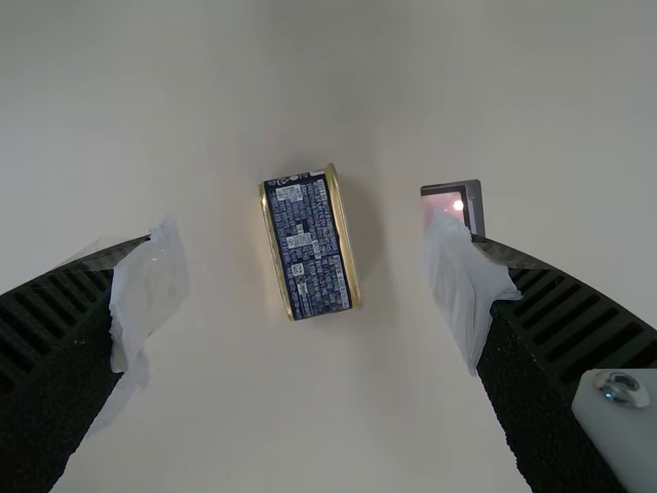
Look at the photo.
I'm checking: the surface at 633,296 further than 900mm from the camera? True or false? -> false
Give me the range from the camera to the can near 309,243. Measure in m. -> about 0.25m
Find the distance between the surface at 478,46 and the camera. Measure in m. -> about 0.31m
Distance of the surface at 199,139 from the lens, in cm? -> about 29cm
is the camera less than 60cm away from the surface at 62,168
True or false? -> true
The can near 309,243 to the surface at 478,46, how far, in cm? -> about 21cm
